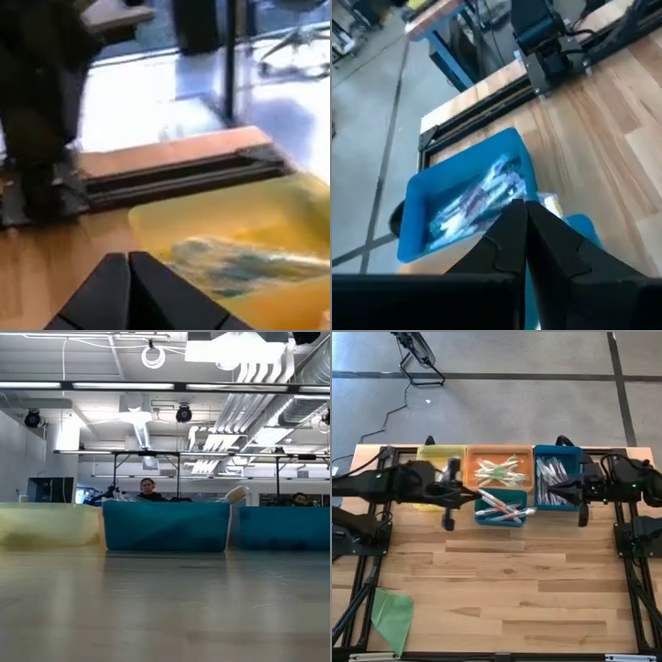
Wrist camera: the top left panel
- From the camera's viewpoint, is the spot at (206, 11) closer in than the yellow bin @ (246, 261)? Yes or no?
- no
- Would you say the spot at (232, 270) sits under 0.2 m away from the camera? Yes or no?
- no
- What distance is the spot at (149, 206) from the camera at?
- 0.65 m
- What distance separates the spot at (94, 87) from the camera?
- 3.53 m
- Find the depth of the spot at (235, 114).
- 3.05 m
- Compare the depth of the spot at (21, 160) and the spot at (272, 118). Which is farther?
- the spot at (272, 118)
